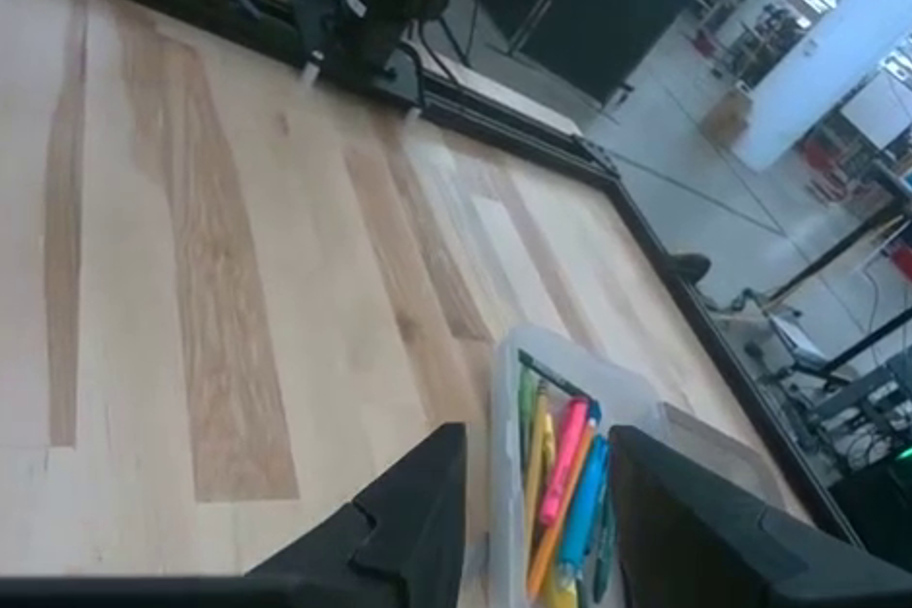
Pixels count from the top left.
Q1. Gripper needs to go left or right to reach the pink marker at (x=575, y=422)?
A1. right

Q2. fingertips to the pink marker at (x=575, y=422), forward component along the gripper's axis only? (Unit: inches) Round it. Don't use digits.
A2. eleven inches

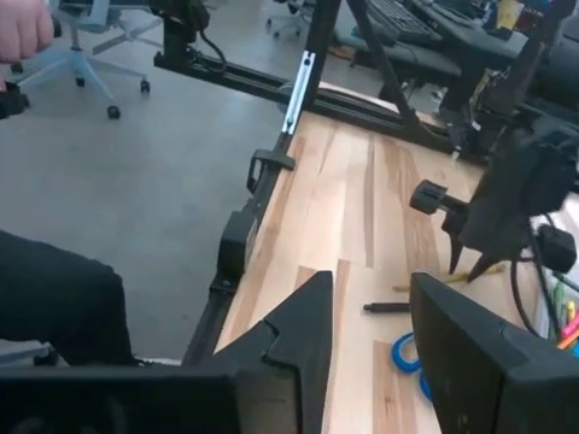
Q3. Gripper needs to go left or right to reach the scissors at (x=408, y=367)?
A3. right

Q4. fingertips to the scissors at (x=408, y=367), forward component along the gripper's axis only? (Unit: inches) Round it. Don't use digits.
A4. eight inches

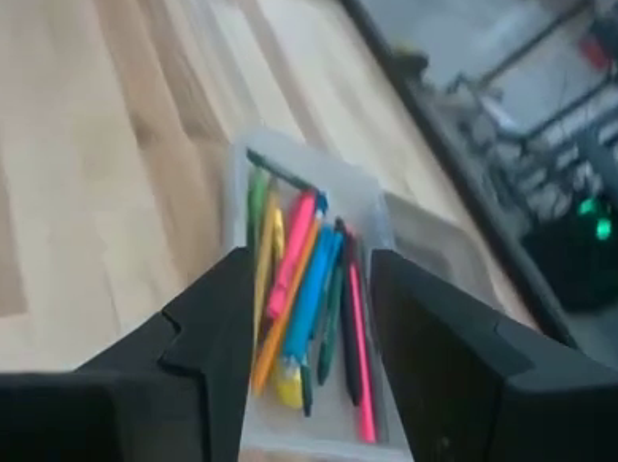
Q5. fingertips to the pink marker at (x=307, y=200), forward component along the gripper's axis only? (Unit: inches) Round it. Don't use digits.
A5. ten inches

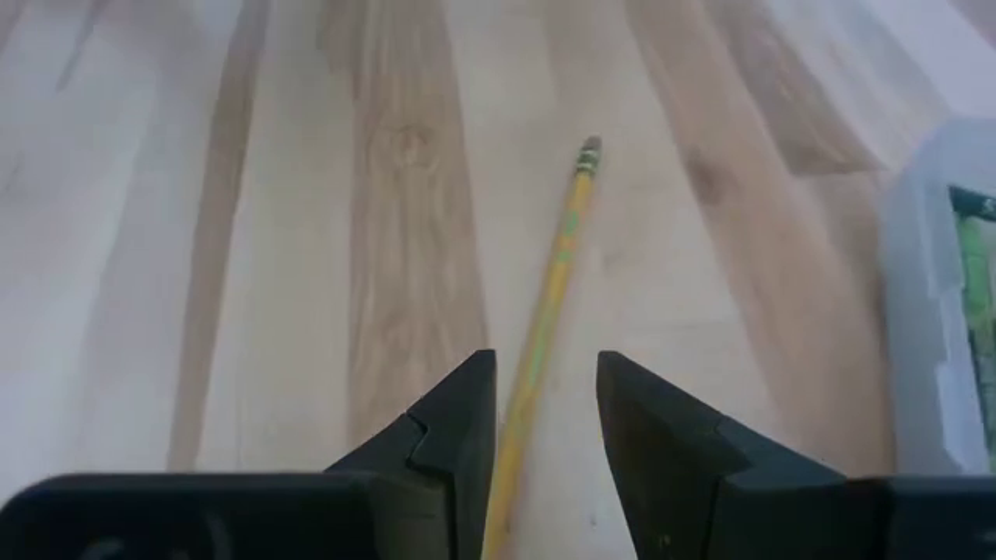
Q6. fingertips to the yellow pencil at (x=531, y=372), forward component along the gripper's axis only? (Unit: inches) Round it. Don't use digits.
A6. two inches

